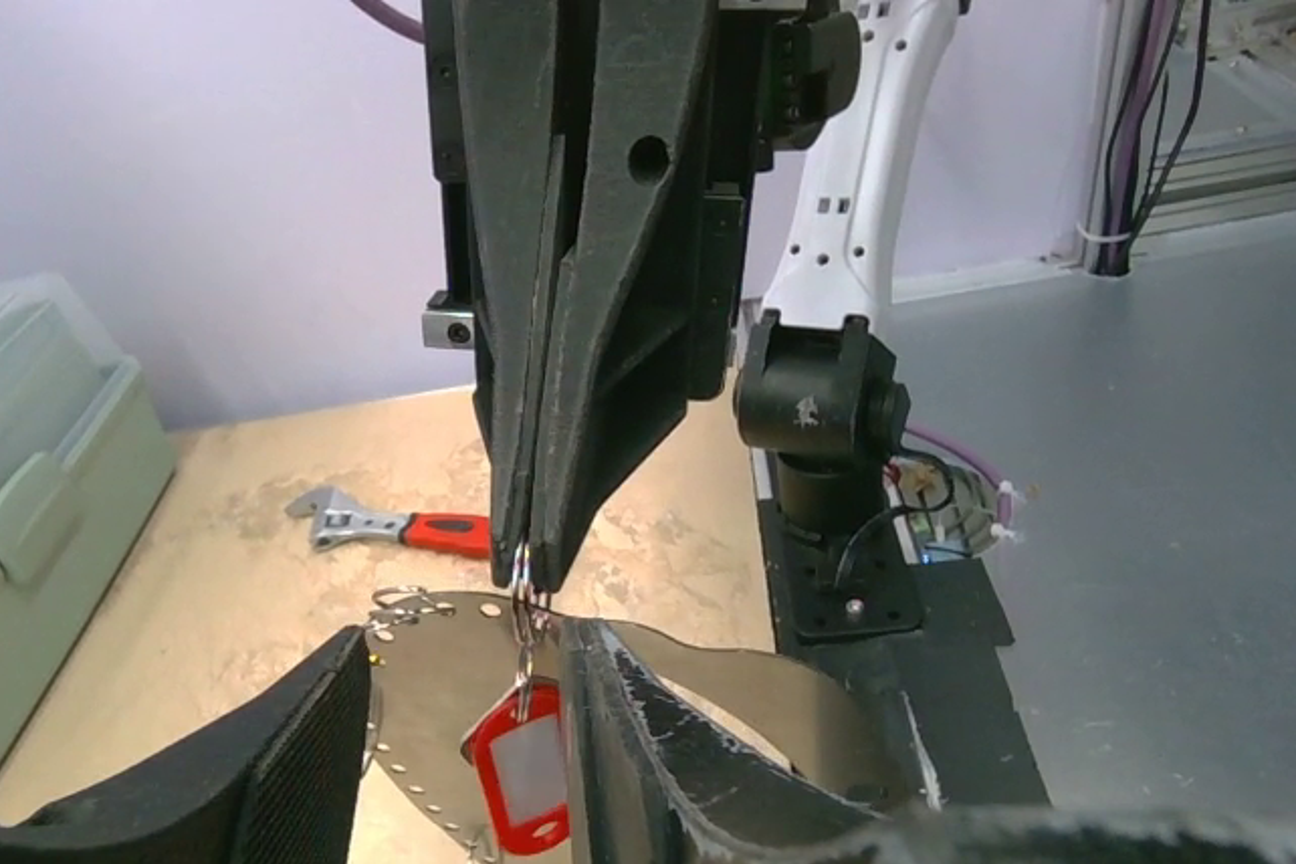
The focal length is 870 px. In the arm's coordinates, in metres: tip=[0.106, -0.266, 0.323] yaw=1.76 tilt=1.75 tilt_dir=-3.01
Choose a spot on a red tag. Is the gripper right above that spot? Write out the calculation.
Red tag: at (511, 747)
Where the gripper would land: (505, 702)
Offset right in the picture ≈ 0.000 m
Offset up in the picture ≈ -0.006 m
Picture right, in the arm's axes = (cos(yaw), sin(yaw)) = (cos(1.76), sin(1.76)) = (-0.188, 0.982)
Picture up, in the arm's axes = (-sin(yaw), cos(yaw)) = (-0.982, -0.188)
Move = offset right * picture right + offset up * picture up = 0.000 * (-0.188, 0.982) + (-0.006) * (-0.982, -0.188) = (0.006, 0.001) m
New position = tip + move = (0.106, -0.266) + (0.006, 0.001) = (0.112, -0.265) m
Length of the move = sqrt(0.006^2 + 0.001^2) = 0.006 m
Lined up (within 0.02 m)? 0.006 < 0.02, so yes
